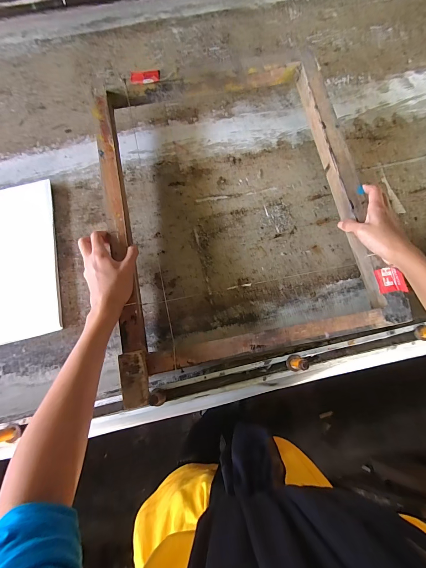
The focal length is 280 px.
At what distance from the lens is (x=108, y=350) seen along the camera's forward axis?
425 mm

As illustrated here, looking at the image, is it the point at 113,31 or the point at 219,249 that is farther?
the point at 113,31

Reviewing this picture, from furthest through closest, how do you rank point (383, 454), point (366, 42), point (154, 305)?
point (383, 454), point (366, 42), point (154, 305)

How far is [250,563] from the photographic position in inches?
7.38

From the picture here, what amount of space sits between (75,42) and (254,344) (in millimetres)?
758

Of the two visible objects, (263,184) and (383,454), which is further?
(383,454)

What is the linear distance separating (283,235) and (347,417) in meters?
1.112

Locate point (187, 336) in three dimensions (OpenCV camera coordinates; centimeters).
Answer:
(-3.9, 8.2, 43.2)

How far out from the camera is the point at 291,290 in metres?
0.452

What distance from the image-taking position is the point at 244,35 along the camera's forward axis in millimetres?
621

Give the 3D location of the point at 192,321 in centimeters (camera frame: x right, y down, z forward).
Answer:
(-3.2, 5.9, 43.9)

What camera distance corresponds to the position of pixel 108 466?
1.140 m

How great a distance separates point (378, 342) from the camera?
0.404 meters

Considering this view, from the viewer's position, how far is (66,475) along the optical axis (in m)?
0.271

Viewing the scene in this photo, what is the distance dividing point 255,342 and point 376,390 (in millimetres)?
1082

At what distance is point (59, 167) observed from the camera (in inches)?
20.60

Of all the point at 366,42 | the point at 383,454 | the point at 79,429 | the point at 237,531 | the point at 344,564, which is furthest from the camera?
the point at 383,454

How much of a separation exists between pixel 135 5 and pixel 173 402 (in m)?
0.869

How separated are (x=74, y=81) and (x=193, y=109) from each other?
265 millimetres

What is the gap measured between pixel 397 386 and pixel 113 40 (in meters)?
1.457

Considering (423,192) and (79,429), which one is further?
(423,192)

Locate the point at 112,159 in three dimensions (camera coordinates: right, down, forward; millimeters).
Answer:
(-161, -200, 448)

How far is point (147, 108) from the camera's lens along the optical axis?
1.855 feet
